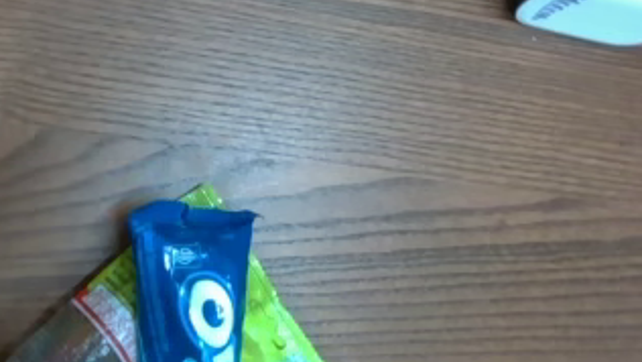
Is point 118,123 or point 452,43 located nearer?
point 118,123

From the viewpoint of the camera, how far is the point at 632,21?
382 millimetres

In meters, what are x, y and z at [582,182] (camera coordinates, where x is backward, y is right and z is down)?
(-0.412, 0.151, 0.001)

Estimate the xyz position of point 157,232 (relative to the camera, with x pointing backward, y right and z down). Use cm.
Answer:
(-27.6, -7.1, 2.2)

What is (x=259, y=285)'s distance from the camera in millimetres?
330

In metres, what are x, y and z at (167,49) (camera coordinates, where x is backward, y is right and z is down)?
(-0.338, -0.080, -0.068)

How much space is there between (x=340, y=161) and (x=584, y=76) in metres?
0.161

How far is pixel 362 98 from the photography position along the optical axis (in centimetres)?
37.0

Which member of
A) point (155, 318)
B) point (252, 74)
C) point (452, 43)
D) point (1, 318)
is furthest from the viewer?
point (452, 43)

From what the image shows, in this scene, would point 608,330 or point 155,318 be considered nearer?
point 155,318

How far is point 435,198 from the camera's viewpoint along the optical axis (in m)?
0.381

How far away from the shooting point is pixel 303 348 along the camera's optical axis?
13.18 inches

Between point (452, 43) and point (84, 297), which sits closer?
point (84, 297)

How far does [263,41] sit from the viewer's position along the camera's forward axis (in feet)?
1.161

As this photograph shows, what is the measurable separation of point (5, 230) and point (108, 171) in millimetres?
59

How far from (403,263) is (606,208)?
13.4 centimetres

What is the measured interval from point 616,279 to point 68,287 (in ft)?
1.040

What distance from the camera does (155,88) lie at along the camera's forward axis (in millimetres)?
334

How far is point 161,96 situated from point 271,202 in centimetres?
8.0

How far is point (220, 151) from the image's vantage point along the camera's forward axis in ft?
1.128

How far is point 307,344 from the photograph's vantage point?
337 mm

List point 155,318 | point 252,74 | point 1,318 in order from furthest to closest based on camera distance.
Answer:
1. point 252,74
2. point 1,318
3. point 155,318

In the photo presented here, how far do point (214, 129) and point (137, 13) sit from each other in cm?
7.1
